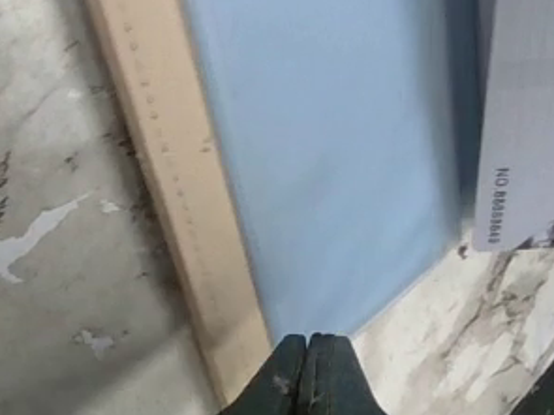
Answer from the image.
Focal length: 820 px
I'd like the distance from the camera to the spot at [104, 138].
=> 5.2 in
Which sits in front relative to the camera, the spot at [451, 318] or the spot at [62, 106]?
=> the spot at [62, 106]
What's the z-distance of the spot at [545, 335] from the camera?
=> 11.1 in
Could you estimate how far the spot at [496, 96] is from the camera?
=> 6.8 in
